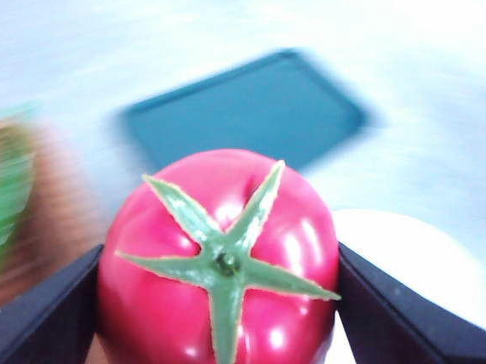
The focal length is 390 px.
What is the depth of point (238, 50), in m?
0.507
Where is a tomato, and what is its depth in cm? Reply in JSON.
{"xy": [157, 319], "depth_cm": 9.4}
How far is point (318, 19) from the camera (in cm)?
57.9
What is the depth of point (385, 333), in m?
0.086
